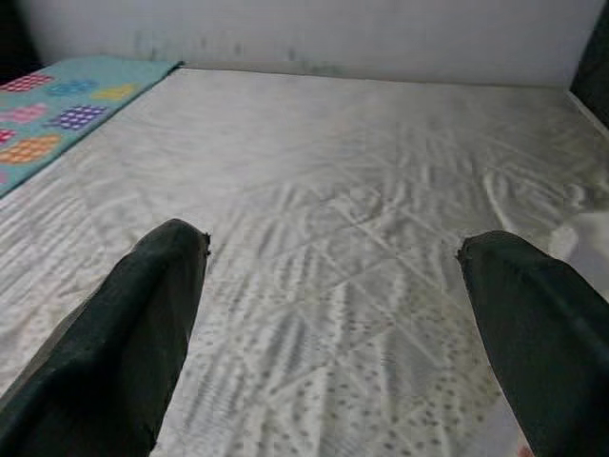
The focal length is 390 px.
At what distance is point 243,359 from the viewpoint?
1.540ft

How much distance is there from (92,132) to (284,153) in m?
0.485

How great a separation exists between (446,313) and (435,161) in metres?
0.396

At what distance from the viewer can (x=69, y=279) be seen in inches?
22.78

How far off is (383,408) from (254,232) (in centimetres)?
33.8

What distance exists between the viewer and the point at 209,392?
0.438 metres

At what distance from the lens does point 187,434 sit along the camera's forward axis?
1.327ft

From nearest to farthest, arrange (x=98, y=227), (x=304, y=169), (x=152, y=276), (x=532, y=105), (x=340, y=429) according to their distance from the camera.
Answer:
(x=152, y=276)
(x=340, y=429)
(x=98, y=227)
(x=304, y=169)
(x=532, y=105)

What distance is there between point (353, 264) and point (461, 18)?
33.24 inches

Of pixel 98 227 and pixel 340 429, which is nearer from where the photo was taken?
pixel 340 429

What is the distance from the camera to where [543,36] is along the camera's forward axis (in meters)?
1.022

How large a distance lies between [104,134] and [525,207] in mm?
924

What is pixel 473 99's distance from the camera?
103.0 cm

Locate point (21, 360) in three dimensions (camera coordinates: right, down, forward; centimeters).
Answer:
(-34.1, 16.3, 47.8)

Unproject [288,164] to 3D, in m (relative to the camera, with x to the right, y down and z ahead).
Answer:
(-0.026, -0.129, 0.811)

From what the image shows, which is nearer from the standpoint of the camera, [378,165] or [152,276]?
[152,276]

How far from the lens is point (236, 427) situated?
41.0 centimetres

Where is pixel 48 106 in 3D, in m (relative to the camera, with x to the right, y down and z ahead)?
(-0.683, -0.325, 1.054)

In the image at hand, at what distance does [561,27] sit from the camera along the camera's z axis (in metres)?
1.000

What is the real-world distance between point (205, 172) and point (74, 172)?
273 mm

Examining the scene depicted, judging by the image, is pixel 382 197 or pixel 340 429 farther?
pixel 382 197

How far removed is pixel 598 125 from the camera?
0.902m

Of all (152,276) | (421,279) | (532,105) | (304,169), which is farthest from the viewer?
(532,105)
